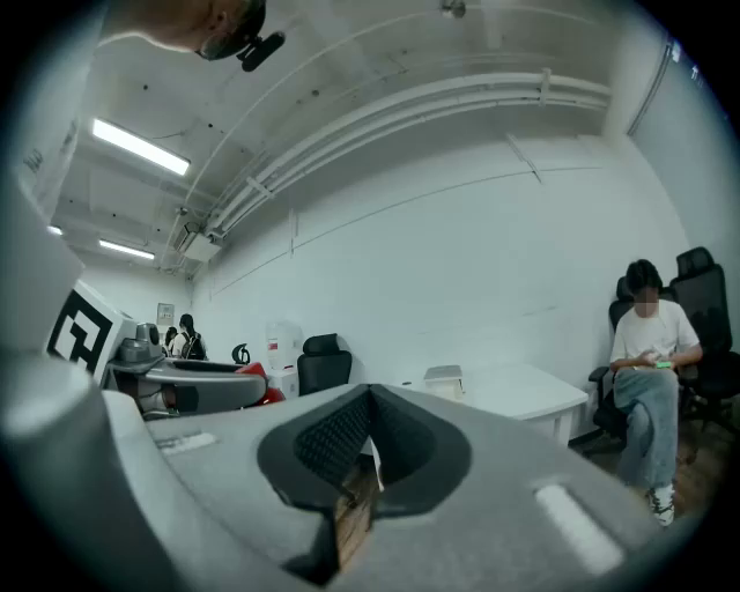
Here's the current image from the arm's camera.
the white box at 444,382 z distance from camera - 760 millimetres
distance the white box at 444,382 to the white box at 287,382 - 1258 millimetres
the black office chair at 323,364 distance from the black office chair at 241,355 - 764 millimetres
